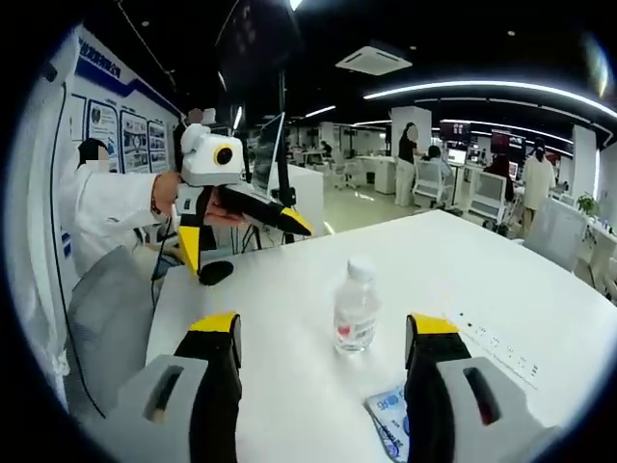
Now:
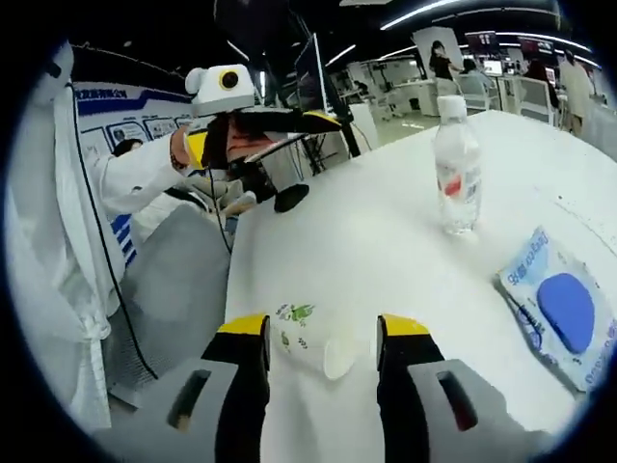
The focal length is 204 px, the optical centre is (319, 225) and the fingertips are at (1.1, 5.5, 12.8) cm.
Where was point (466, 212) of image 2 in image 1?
[355, 343]
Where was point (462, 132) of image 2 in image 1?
[363, 289]
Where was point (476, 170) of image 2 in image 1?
[369, 322]
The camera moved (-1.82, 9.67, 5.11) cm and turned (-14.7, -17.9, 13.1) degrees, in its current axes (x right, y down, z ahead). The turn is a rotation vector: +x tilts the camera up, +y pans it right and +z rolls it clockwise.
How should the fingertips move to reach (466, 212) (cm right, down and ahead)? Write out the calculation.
In image 1: (355, 343)
Lens distortion: too large to triangulate
Estimated depth ≈ 19.7 cm
Right of the camera ≈ 17.5 cm
Down from the camera ≈ -1.5 cm
Offset = (right, down, depth) - fingertips = (17.5, -1.5, 19.7) - (1.1, 5.5, 12.8) = (16.4, -7.0, 6.9) cm
If I closed now, would that point be between the fingertips? no
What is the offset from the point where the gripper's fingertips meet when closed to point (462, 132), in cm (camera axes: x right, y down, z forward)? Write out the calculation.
In image 1: (363, 289)
Lens distortion: too large to triangulate
Estimated depth ≈ 15.1 cm
Right of the camera ≈ 14.3 cm
Down from the camera ≈ -9.3 cm
Offset = (right, down, depth) - fingertips = (14.3, -9.3, 15.1) - (1.1, 5.5, 12.8) = (13.2, -14.8, 2.3) cm
If I closed now, would that point be between the fingertips? no
